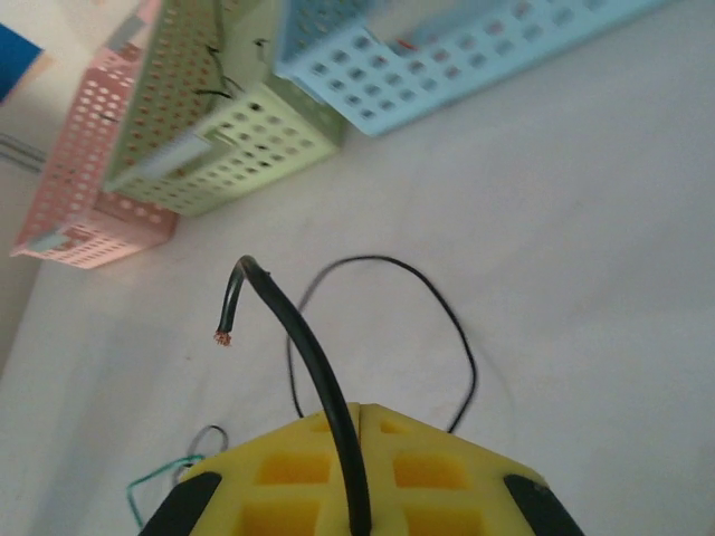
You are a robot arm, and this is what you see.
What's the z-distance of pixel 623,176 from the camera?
roughly 7.5 in
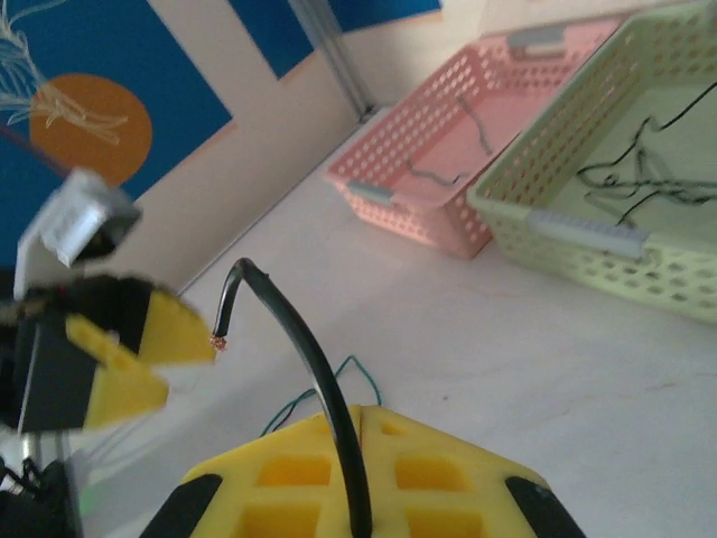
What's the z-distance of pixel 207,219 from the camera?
roughly 30.5 in
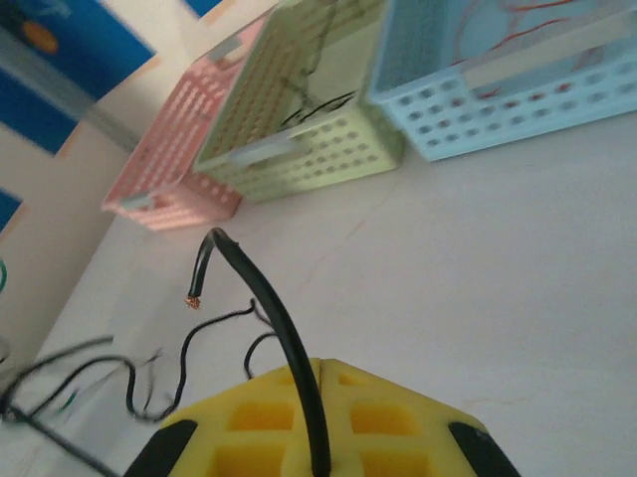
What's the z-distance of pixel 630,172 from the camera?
roughly 8.7 in
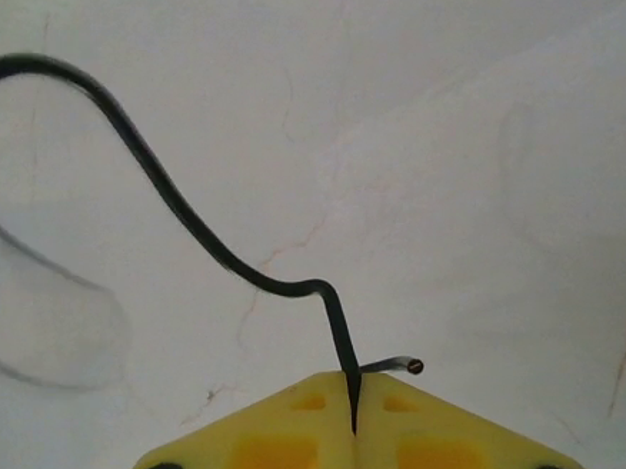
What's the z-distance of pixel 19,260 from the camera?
roughly 12.1 in
